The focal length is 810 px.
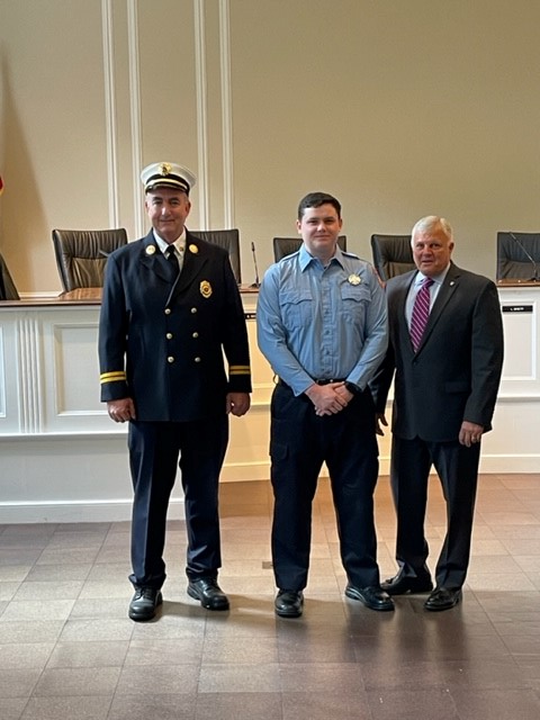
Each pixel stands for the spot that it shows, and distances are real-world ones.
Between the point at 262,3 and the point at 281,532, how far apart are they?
5852 mm

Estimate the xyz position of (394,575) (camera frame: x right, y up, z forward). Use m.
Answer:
(0.50, -0.87, 3.25)

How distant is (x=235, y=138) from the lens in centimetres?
742

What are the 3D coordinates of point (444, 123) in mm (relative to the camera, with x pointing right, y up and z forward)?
(1638, 2218, 7547)

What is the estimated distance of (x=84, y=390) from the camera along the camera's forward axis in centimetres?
385

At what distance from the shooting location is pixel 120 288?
9.21 ft

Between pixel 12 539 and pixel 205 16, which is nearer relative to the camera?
pixel 12 539

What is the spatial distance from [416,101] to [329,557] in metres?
5.30

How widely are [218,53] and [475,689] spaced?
20.7 feet

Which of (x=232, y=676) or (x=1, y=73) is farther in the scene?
(x=1, y=73)

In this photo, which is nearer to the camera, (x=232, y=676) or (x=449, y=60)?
(x=232, y=676)

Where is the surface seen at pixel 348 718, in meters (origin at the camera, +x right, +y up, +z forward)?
(0.21, -0.98, 2.19)

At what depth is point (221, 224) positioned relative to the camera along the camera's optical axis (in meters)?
7.50

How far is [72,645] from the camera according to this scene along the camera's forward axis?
105 inches

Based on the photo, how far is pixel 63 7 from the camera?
7.20 metres

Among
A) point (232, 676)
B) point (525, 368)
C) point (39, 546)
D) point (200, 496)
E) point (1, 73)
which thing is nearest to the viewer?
point (232, 676)

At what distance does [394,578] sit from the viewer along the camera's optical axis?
305cm

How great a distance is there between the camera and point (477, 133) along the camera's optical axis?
7578 millimetres

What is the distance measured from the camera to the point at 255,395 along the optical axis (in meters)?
4.72

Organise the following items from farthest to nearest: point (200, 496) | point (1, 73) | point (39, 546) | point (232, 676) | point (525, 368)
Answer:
point (1, 73)
point (525, 368)
point (39, 546)
point (200, 496)
point (232, 676)

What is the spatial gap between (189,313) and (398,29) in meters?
5.63

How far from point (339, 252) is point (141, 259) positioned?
69cm

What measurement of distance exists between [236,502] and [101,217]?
4.03 meters
